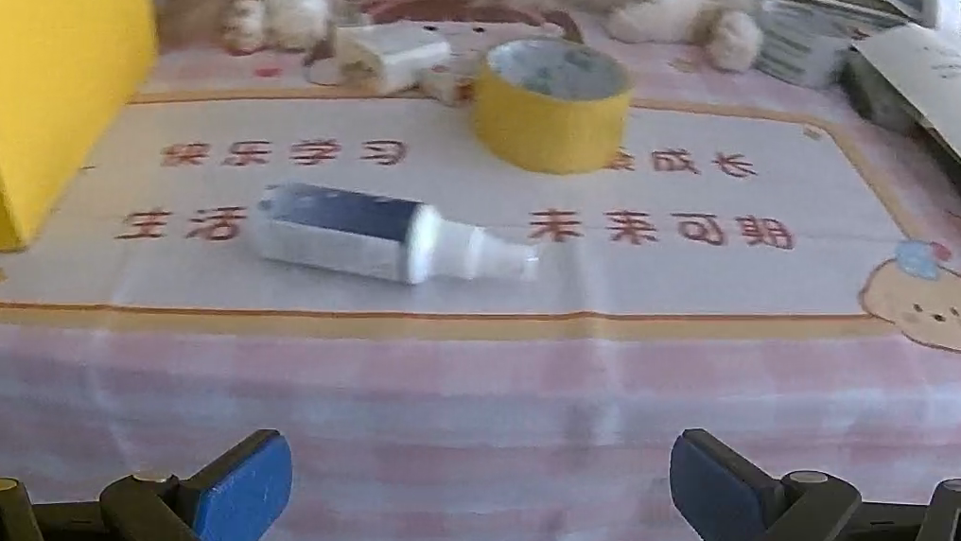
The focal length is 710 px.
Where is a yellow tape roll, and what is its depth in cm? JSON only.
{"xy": [552, 101], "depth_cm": 34.2}
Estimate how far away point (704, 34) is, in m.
0.519
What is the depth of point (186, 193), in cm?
33.6
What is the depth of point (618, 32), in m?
0.516
